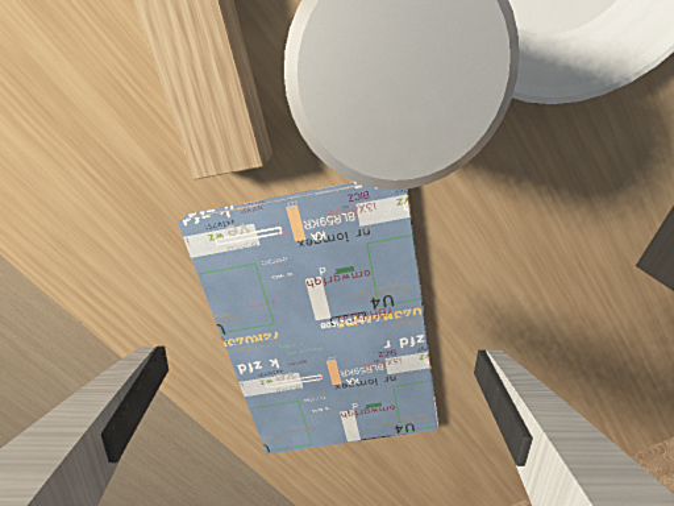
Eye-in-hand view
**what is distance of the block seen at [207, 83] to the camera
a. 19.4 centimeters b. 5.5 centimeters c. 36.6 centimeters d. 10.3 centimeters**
a

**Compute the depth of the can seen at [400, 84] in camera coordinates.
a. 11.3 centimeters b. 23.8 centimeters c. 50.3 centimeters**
a

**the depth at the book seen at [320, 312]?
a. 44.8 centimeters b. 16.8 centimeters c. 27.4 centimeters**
c

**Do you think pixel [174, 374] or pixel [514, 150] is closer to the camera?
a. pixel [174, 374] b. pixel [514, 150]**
b

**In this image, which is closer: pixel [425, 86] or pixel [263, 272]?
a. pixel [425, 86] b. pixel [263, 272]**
a

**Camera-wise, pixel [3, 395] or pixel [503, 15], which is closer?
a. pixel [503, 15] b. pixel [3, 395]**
a

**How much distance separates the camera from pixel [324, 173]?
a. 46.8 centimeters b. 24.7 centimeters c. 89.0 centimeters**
b

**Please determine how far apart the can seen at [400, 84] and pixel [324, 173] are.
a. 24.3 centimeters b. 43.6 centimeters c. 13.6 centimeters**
c

